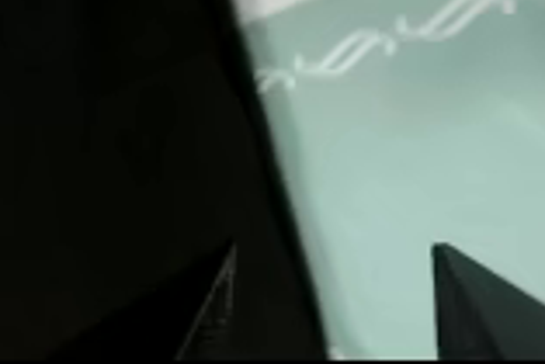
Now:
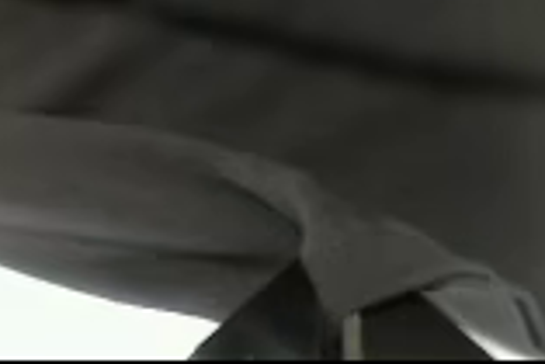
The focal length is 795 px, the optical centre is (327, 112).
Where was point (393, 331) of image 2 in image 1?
on the gripper
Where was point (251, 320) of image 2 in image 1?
on the gripper
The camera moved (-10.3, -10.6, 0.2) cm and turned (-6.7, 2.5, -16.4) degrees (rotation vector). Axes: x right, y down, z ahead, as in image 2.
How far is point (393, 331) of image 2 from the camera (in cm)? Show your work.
Match in image 1: it moves with the camera, so can't triangulate
Estimated depth ≈ 14.2 cm
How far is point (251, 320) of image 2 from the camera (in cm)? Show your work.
Match in image 1: it moves with the camera, so can't triangulate
Estimated depth ≈ 14.4 cm
